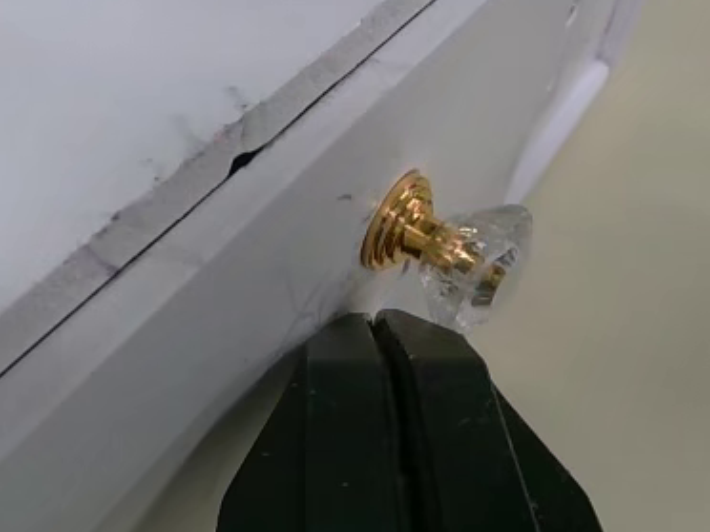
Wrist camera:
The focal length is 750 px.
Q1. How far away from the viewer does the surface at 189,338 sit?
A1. approx. 0.068 metres

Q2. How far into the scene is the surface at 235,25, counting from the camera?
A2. approx. 0.075 metres

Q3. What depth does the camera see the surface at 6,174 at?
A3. approx. 0.064 metres

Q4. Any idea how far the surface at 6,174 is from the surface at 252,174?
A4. approx. 0.022 metres

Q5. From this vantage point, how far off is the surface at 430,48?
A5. approx. 0.083 metres

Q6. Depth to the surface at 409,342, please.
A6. approx. 0.083 metres

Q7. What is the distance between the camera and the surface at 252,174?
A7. approx. 0.069 metres

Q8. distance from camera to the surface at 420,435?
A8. approx. 0.070 metres

